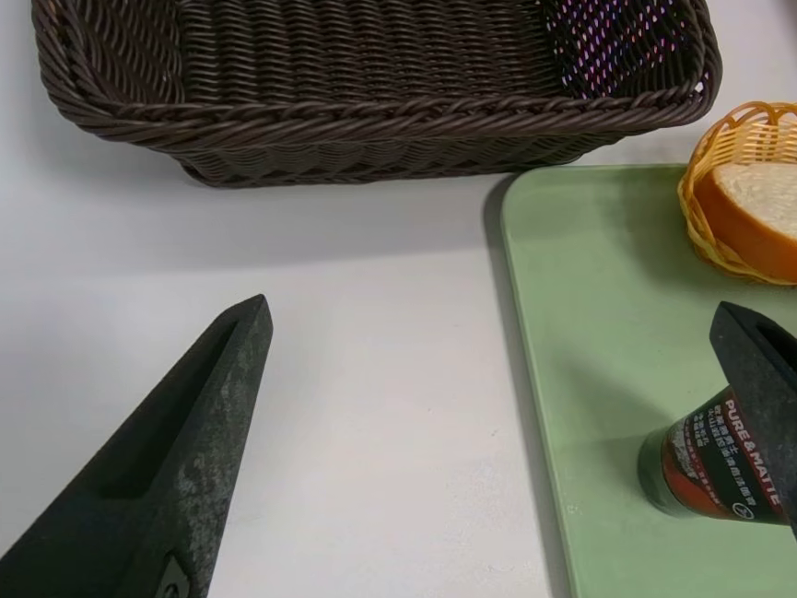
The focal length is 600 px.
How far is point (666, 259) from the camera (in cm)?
36.1
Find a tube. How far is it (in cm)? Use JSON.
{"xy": [708, 457], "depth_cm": 25.8}
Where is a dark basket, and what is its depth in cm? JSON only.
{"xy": [370, 83], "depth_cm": 35.8}
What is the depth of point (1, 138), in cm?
32.0
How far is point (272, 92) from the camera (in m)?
0.343
